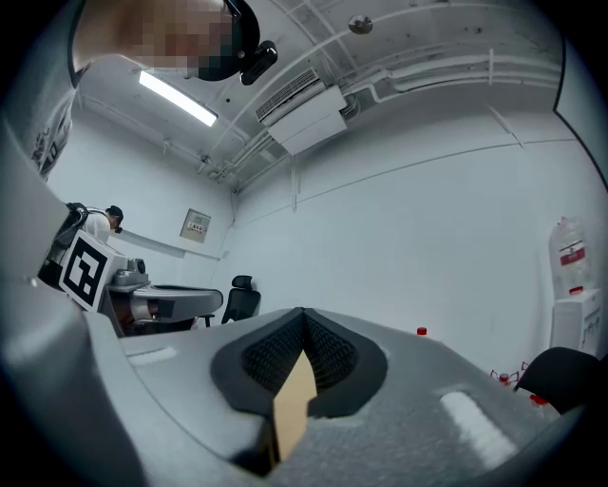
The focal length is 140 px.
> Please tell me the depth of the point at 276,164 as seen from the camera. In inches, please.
84.8 inches
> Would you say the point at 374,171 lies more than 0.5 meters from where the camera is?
yes
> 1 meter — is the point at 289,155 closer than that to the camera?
no
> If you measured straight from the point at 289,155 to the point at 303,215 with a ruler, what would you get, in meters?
1.094 meters
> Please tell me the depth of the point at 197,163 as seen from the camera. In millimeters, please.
2104 millimeters
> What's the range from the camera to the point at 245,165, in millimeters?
2148 millimeters
